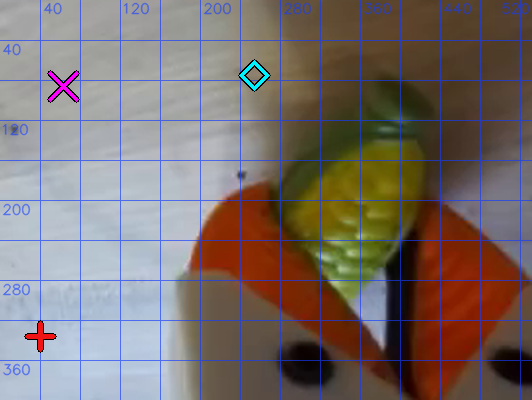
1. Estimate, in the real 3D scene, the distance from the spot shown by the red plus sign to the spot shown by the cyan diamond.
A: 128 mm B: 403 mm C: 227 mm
A
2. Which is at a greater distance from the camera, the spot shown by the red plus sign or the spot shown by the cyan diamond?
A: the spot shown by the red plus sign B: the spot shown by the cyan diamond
A
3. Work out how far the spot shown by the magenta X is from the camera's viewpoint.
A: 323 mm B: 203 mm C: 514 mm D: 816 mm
B
